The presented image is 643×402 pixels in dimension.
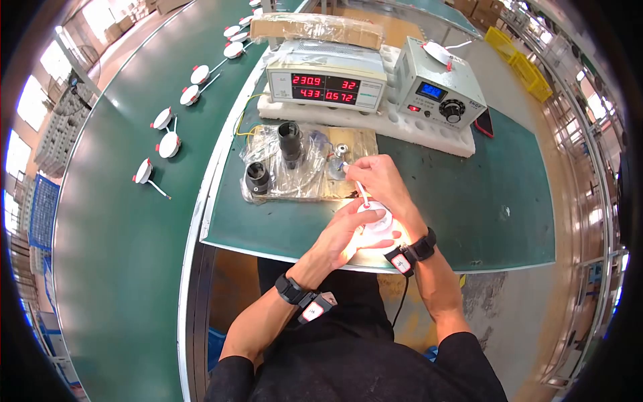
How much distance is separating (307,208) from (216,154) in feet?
0.84

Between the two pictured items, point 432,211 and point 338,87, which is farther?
point 432,211

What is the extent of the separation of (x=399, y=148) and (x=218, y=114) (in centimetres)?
48.6

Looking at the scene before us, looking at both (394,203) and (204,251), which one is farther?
(204,251)

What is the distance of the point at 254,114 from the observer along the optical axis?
18.15 inches

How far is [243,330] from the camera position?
270mm

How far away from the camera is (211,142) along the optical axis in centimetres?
46.3

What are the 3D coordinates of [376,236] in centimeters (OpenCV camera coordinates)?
(9.5, 6.3, 32.9)

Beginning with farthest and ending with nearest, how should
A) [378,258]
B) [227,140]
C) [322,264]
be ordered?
1. [227,140]
2. [378,258]
3. [322,264]

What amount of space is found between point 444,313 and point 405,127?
1.310 feet

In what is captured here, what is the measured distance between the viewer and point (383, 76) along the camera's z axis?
0.30 metres

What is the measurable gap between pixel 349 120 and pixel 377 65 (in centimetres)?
14.3

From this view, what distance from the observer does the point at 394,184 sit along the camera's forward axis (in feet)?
1.04

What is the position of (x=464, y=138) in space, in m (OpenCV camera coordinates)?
(0.377, -0.155, 0.422)

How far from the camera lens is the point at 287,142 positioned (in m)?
0.34

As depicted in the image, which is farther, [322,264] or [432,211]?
[432,211]

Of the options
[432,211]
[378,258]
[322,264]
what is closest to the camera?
[322,264]

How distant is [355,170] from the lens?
14.21 inches

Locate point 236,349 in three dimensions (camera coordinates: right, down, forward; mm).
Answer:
(-142, 260, 261)

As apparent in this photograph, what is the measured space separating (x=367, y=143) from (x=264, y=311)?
37.9 cm

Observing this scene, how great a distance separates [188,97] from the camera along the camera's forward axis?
478 millimetres

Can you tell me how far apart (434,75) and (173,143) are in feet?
2.09

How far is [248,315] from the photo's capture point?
28.0cm
